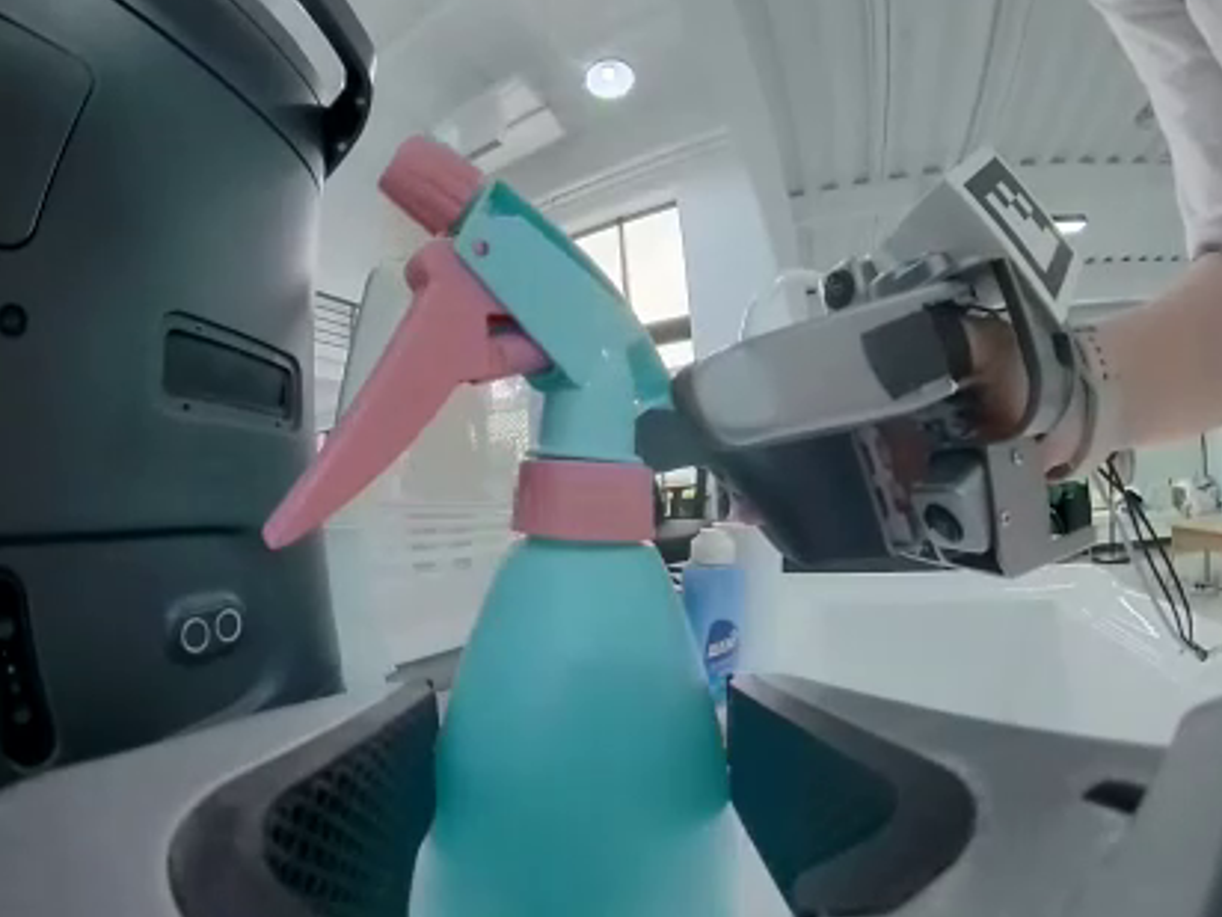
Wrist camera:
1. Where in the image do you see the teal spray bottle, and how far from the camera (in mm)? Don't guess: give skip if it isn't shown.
(x=582, y=814), 64 mm
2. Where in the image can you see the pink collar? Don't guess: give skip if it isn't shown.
(x=582, y=500)
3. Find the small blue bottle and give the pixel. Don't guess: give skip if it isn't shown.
(x=716, y=606)
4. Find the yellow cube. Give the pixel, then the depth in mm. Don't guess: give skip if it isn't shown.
skip
